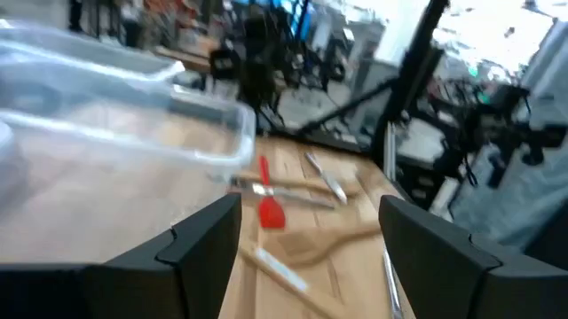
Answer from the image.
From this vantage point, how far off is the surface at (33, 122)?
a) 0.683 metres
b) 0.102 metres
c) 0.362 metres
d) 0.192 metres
d
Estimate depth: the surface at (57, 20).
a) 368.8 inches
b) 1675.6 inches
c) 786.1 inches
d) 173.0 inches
d
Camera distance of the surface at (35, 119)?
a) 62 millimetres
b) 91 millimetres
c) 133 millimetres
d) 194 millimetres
d
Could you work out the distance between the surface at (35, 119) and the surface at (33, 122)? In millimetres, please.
4 millimetres
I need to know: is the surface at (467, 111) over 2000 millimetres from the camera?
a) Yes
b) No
b
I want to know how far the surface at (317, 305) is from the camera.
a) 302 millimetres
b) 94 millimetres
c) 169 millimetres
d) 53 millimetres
a
